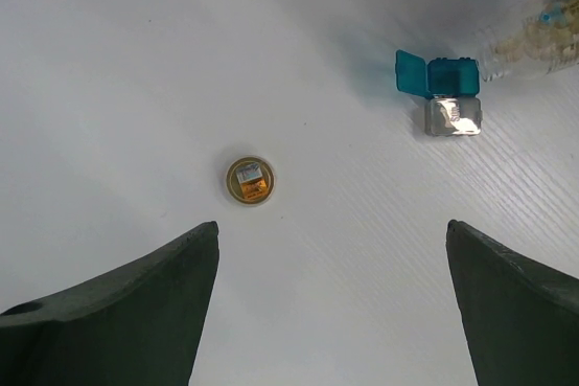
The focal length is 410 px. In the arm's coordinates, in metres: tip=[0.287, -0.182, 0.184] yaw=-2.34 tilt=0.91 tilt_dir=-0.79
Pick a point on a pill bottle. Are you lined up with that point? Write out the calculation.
Pill bottle: at (562, 26)
Going straight down, the gripper lands at: (330, 211)
Error right in the image ~ 0.145 m
Error up in the image ~ 0.116 m
Image right, in the arm's axes = (cos(yaw), sin(yaw)) = (cos(-2.34), sin(-2.34)) = (-0.696, -0.718)
Image up, in the arm's axes = (-sin(yaw), cos(yaw)) = (0.718, -0.696)
Move = error right * image right + error up * image up = 0.145 * (-0.696, -0.718) + 0.116 * (0.718, -0.696) = (-0.018, -0.185) m
Target = tip + move = (0.287, -0.182) + (-0.018, -0.185) = (0.269, -0.367) m
Length of the move = sqrt((-0.018)**2 + (-0.185)**2) = 0.186 m
Lined up (within 0.02 m)? 0.186 >= 0.02, so no
